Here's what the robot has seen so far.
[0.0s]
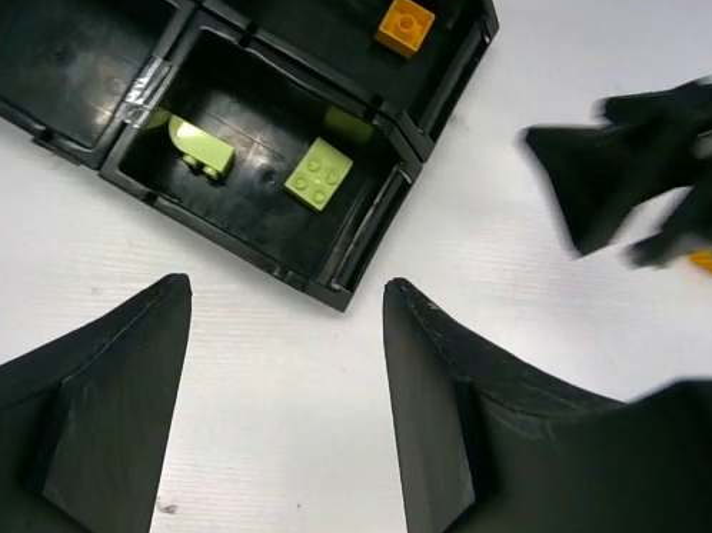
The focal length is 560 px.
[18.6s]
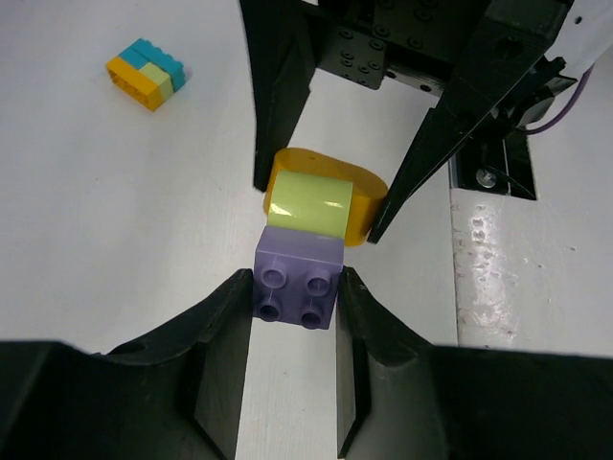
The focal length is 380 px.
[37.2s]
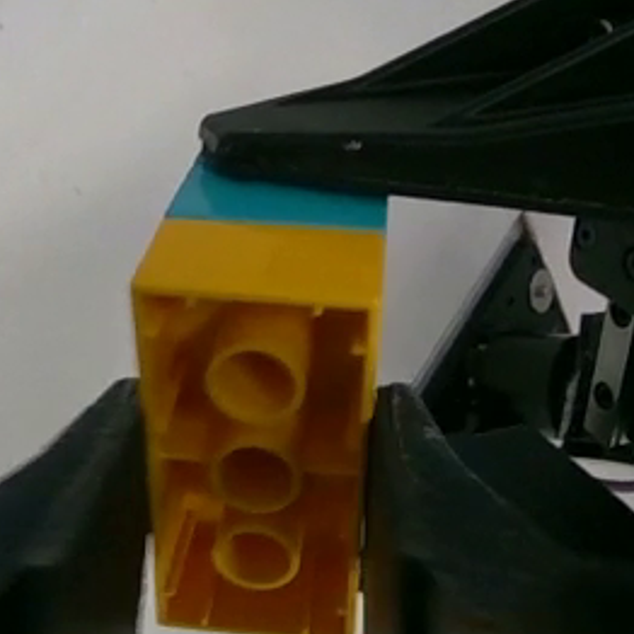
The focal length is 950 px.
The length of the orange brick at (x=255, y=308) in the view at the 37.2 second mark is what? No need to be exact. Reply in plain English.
Best guess, 7cm.
